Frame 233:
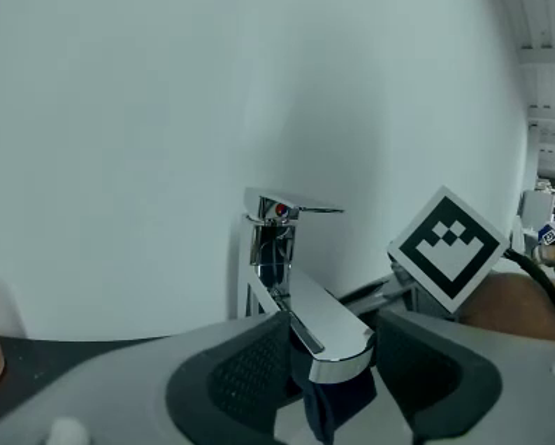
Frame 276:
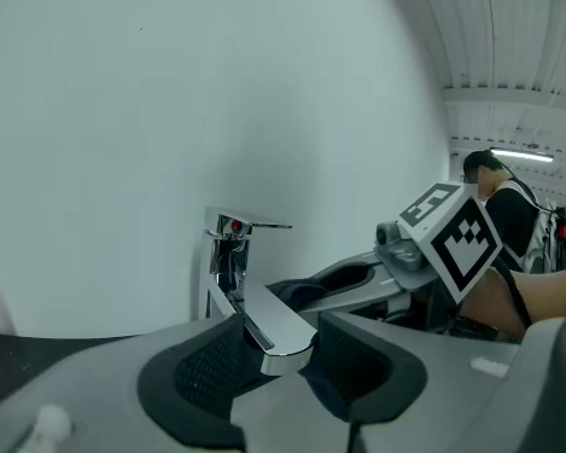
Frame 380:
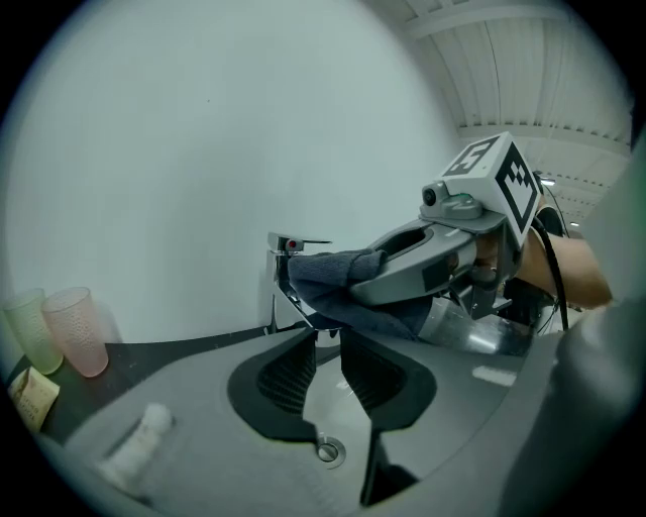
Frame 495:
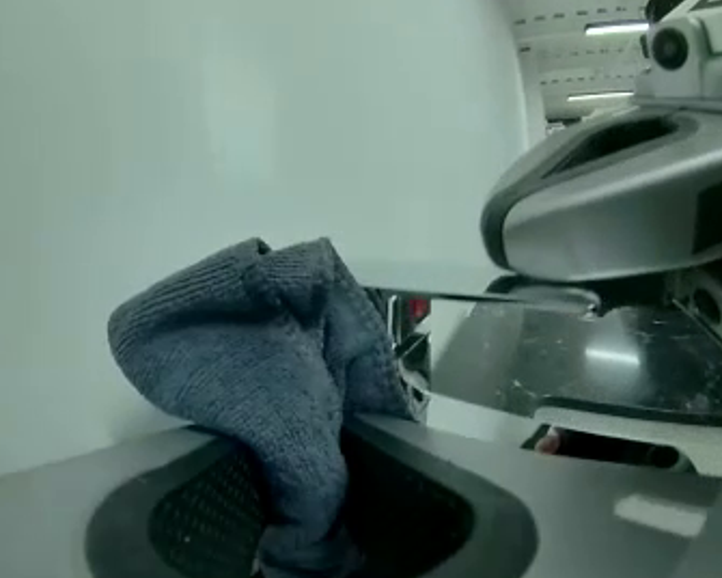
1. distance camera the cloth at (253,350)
I'd estimate 8.6 cm.
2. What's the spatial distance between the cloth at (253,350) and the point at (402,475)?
roughly 5.3 cm
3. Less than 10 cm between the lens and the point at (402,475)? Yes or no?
Yes.
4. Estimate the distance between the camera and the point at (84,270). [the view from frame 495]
Roughly 8.3 cm from the viewpoint.
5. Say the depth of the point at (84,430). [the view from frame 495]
The point at (84,430) sits about 8.5 cm away.
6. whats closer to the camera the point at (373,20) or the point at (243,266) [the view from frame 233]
Should be the point at (243,266).
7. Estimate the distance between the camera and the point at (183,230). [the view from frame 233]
Depth: 21.9 cm.
